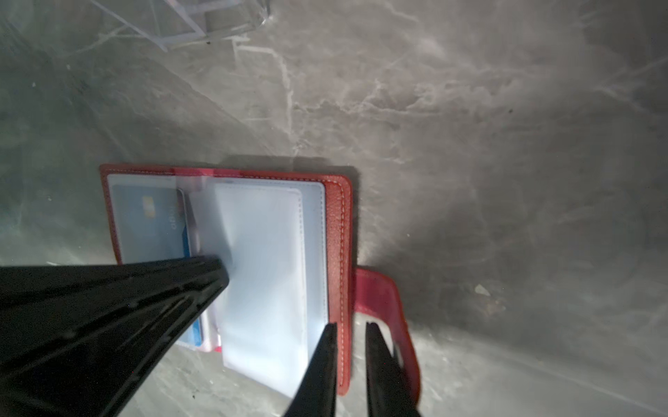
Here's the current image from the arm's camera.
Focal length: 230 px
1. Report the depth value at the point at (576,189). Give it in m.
Somewhere near 0.082m.
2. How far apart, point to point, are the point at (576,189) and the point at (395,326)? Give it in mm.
80mm
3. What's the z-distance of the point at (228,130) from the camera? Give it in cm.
Around 11.8cm.
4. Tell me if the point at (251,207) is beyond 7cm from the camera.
yep
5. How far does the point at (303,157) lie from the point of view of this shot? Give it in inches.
Roughly 4.3in.
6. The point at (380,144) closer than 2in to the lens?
nope
